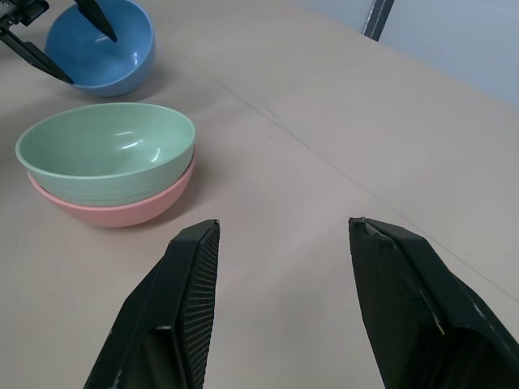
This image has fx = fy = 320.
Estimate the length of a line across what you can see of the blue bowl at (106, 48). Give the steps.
Actual span ~ 12.5 cm
Edge pixels: (45, 48), (154, 48)
Span in pixels = 154 - 45 = 109 px
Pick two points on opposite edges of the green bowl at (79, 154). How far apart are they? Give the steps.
Actual span ~ 12.7 cm
Edge pixels: (16, 154), (192, 154)
Span in pixels = 192 - 16 = 176 px
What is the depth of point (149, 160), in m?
0.320
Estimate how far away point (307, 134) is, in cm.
40.8
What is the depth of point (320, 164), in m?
0.369
